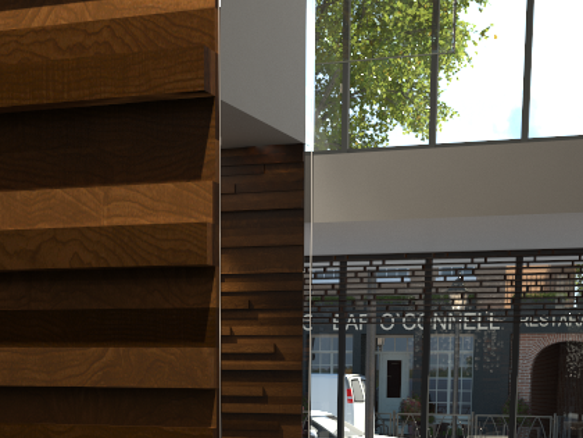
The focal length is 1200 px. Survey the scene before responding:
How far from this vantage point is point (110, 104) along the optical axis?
5.06 ft

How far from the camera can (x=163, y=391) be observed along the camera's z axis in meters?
1.47

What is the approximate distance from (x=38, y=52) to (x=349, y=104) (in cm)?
1086

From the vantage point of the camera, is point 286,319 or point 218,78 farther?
point 286,319

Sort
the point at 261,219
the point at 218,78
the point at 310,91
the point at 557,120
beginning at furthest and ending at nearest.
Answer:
the point at 557,120 > the point at 310,91 > the point at 261,219 > the point at 218,78

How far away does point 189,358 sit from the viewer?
144 cm

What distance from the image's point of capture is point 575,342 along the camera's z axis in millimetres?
11257

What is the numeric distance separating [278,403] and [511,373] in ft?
33.1

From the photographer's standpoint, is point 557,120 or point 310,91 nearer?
point 310,91

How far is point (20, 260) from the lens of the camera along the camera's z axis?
1540 mm

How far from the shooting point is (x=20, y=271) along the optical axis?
5.14 feet

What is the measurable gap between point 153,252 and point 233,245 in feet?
0.34

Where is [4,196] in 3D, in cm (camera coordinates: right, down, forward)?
(-35, -2, 157)

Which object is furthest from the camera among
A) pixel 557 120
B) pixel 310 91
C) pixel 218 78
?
pixel 557 120

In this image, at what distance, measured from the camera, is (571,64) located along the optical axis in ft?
38.2

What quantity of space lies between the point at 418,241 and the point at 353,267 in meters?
1.33

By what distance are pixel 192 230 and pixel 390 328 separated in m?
10.6

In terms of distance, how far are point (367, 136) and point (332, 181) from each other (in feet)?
8.19

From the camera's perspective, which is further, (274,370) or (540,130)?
(540,130)

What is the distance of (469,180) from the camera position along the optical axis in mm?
9442

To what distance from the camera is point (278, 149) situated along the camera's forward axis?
5.45 ft

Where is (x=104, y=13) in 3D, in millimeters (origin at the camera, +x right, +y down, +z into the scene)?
(-217, -226, 1556)

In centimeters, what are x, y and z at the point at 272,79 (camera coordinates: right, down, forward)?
(-2, -17, 165)
